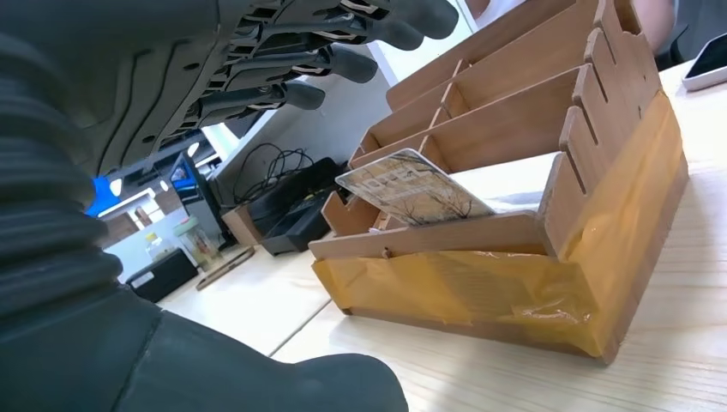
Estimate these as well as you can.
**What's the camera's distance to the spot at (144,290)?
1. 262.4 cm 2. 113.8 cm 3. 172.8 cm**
2

